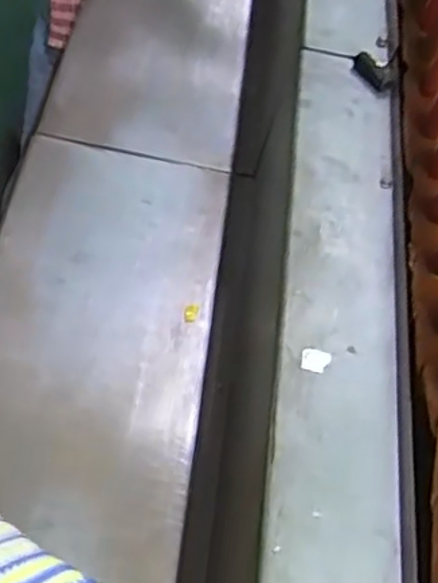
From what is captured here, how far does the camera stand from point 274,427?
526 mm

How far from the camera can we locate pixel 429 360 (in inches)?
21.58

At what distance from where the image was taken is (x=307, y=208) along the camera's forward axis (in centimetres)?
64.7

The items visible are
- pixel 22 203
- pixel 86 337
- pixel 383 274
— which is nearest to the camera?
pixel 383 274

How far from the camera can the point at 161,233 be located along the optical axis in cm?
85.0

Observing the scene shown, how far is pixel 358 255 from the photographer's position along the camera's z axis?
0.626 m

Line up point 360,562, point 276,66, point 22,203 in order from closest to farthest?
point 360,562 < point 22,203 < point 276,66

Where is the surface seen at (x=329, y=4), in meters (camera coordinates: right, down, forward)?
(0.112, -0.295, 0.829)

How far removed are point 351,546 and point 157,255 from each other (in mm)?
431

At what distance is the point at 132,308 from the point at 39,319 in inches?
3.80

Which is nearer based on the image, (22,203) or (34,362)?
(34,362)

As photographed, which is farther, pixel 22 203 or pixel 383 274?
pixel 22 203

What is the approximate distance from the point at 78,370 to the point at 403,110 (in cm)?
39.0

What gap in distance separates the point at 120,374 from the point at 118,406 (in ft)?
0.108

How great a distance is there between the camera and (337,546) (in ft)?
1.580

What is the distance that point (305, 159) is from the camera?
0.689 meters

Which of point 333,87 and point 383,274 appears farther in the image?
point 333,87

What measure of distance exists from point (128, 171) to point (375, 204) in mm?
338

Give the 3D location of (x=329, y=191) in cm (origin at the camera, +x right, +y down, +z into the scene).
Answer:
(9.2, -8.3, 66.4)

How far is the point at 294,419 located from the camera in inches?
20.93

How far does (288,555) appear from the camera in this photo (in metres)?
0.474

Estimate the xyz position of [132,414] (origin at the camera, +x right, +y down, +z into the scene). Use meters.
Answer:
(-0.084, 0.120, 0.721)

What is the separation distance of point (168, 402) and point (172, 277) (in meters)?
0.150
